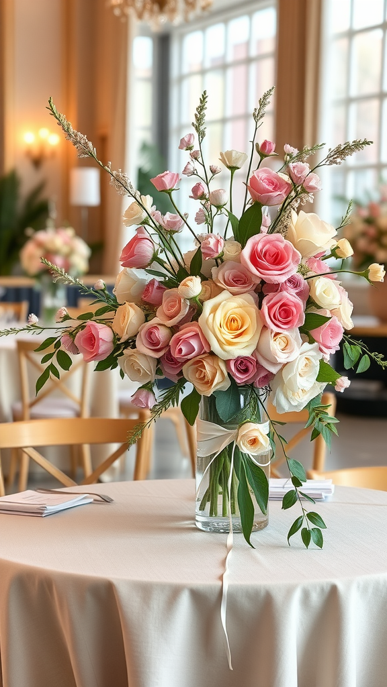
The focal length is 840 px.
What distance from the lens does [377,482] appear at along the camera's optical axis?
92.9 inches

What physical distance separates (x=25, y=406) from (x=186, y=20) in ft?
12.6

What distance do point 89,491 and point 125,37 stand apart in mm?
8946

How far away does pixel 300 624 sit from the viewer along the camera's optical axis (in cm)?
145

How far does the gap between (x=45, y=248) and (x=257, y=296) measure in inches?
174

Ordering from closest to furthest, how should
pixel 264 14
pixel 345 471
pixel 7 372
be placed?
pixel 345 471
pixel 7 372
pixel 264 14

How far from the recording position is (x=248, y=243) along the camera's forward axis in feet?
5.06

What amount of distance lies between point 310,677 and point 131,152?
361 inches

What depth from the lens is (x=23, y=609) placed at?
1545mm

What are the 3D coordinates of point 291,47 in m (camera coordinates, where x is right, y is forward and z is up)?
(0.94, 8.08, 2.85)

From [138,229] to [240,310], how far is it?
0.29m

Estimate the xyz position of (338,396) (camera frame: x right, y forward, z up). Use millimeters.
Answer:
(1337, 7754, -493)

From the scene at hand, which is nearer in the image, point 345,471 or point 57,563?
point 57,563

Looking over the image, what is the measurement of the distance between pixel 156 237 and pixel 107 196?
919 centimetres

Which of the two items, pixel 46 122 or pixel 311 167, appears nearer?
pixel 311 167

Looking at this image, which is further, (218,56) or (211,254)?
(218,56)

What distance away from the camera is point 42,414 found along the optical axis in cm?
462

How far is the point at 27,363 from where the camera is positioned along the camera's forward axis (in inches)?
192

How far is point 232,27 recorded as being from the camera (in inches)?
393

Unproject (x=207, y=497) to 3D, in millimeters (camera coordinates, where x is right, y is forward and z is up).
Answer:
(29, 1710, -314)

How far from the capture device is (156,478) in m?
4.82

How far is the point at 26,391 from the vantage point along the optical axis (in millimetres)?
4520

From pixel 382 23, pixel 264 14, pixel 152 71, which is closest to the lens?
pixel 382 23
